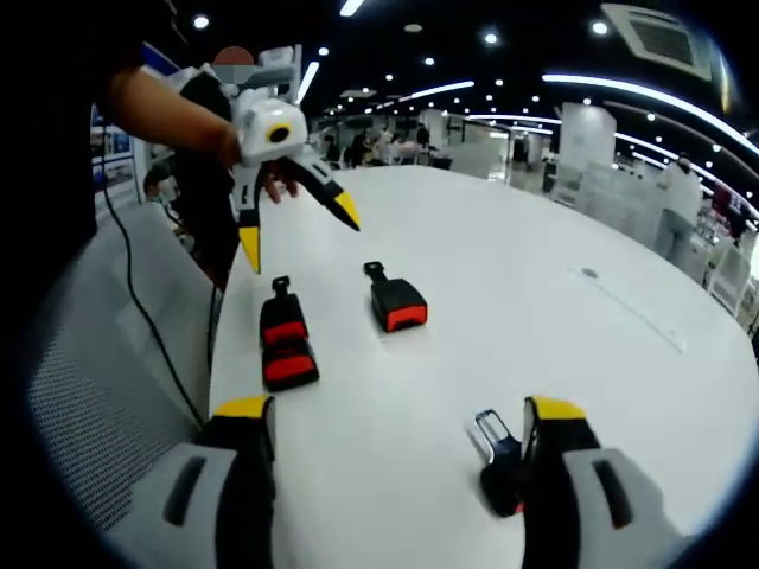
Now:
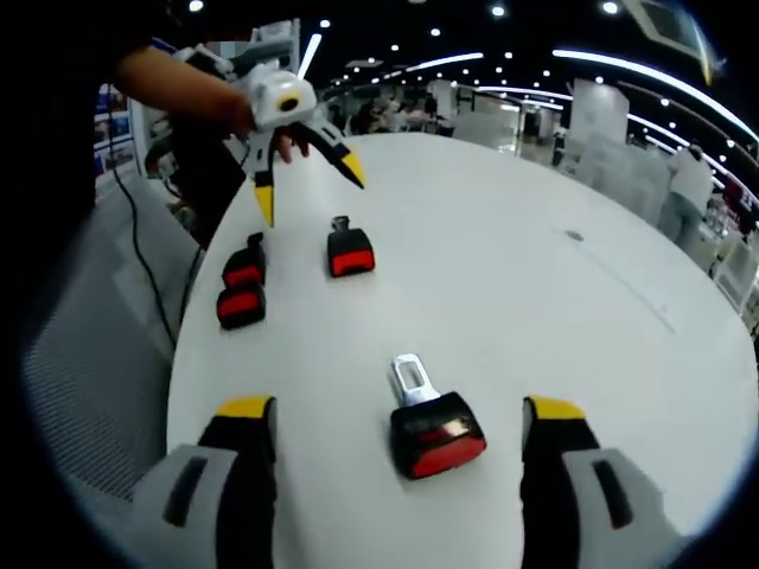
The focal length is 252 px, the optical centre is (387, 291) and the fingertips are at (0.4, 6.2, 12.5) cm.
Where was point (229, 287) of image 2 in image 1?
[269, 343]
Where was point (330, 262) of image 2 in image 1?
[380, 315]
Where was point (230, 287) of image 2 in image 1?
[271, 344]
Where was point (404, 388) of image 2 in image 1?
[491, 442]
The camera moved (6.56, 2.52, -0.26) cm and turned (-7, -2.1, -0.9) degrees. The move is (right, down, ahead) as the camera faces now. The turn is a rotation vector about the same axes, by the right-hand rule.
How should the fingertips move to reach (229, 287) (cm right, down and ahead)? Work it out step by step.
Same point in image 1: (269, 343)
Lens distortion: too large to triangulate
Depth by eye ≈ 22.4 cm
Right of the camera ≈ -16.4 cm
Down from the camera ≈ -0.4 cm
From the fingertips = (right, down, depth) − fingertips = (-16.4, -0.4, 22.4) − (0.4, 6.2, 12.5) = (-16.8, -6.6, 9.9) cm
Would closing now pinch that exact spot? no
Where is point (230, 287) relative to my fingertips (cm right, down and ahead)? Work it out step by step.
Same point in image 1: (271, 344)
Lens distortion: too large to triangulate
Depth by eye ≈ 22.4 cm
Right of the camera ≈ -16.2 cm
Down from the camera ≈ -0.4 cm
From the fingertips = (right, down, depth) − fingertips = (-16.2, -0.4, 22.4) − (0.4, 6.2, 12.5) = (-16.6, -6.6, 9.9) cm
Would closing now pinch that exact spot? no
